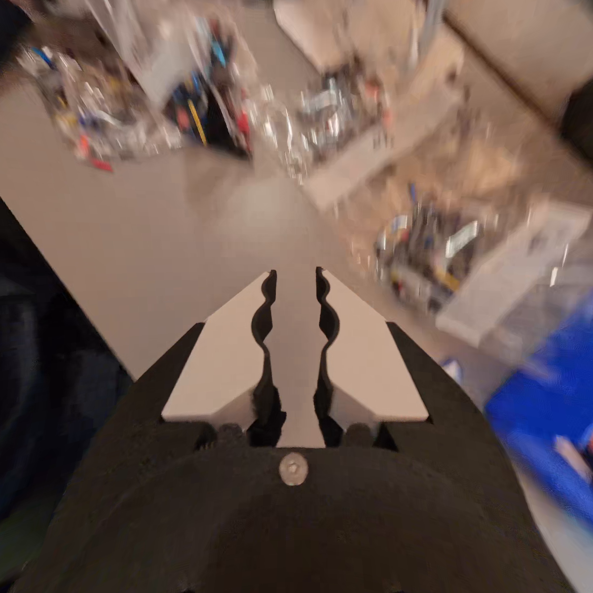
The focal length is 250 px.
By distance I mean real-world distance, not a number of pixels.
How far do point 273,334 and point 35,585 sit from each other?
0.784 feet

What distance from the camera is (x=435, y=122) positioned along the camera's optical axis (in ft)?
0.970

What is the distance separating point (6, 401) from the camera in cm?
27.4

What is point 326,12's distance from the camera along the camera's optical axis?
329mm

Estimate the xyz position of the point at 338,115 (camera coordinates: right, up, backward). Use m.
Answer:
(0.053, 0.227, -0.313)

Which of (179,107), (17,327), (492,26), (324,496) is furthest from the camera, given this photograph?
(492,26)

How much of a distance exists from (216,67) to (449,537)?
0.336 m

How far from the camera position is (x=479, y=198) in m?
0.301

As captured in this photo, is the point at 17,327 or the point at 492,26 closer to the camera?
the point at 17,327

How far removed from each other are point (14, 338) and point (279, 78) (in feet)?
1.474

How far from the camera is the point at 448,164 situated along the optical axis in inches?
12.11

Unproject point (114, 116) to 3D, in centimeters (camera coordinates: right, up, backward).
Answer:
(-22.0, 21.7, -30.1)

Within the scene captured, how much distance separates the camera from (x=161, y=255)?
11.28 inches

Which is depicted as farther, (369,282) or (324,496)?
(369,282)

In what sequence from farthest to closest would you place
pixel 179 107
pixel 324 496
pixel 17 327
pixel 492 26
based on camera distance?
pixel 492 26
pixel 17 327
pixel 179 107
pixel 324 496

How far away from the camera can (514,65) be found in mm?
329

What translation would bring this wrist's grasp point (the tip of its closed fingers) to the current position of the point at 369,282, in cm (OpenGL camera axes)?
(8.4, 0.1, -13.4)

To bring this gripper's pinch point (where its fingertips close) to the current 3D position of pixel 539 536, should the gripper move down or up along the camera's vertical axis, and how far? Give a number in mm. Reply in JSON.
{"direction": "down", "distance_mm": 58}

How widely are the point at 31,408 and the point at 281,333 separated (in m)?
0.315

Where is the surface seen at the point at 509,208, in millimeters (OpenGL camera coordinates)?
(234, 97, -273)

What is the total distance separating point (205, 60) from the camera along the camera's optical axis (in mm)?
227

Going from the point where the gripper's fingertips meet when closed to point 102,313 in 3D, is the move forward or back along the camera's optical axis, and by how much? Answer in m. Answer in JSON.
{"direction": "forward", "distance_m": 0.124}

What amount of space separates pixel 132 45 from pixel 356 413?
12.37 inches

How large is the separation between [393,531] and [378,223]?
0.295 metres

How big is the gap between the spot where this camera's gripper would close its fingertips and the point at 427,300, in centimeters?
17.7

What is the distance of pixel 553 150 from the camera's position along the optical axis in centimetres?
31.3

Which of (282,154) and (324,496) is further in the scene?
(282,154)
